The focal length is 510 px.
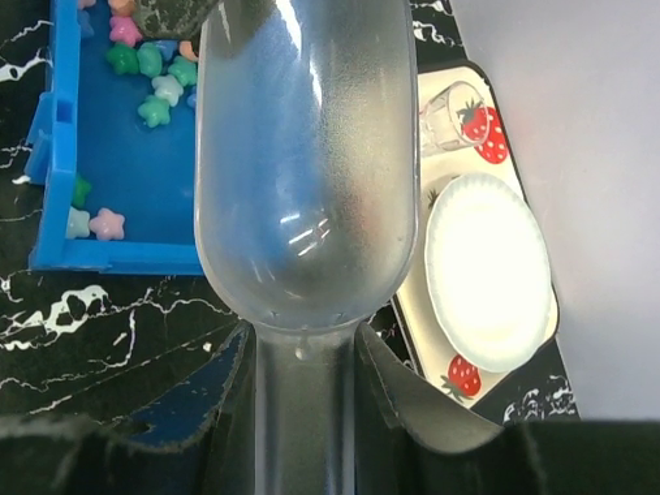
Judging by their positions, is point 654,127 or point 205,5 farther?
point 654,127

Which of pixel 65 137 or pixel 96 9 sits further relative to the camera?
pixel 96 9

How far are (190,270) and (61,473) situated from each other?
0.32 meters

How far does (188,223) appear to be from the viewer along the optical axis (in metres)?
0.38

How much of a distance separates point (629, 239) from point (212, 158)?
56.9 cm

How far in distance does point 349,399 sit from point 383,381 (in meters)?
0.04

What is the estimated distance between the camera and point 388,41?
0.442 feet

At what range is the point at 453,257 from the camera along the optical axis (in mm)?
526

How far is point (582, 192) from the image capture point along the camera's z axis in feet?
1.96

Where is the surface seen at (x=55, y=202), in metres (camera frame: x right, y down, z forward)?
(-0.135, -0.022, 0.245)

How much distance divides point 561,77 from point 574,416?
0.42 metres

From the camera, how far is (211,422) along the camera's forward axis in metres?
0.08

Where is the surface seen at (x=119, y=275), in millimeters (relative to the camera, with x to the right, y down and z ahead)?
(-147, 20, 349)

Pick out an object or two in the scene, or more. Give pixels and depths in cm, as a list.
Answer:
- scoop (307, 143): 13.2 cm
- candies (162, 85): 37.6 cm

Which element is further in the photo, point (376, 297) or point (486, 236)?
point (486, 236)

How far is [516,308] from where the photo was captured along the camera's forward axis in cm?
56.8

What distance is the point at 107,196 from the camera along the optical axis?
1.142 feet

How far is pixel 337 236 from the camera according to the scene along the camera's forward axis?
132mm
